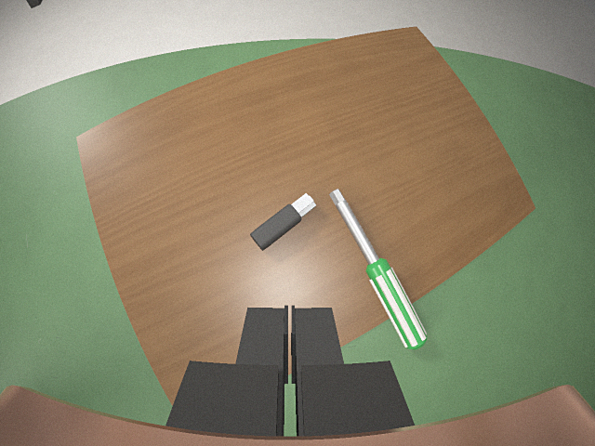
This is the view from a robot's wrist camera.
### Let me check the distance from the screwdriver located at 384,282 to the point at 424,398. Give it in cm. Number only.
11.0

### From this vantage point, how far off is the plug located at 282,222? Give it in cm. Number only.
21.5

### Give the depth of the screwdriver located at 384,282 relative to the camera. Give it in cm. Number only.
20.9

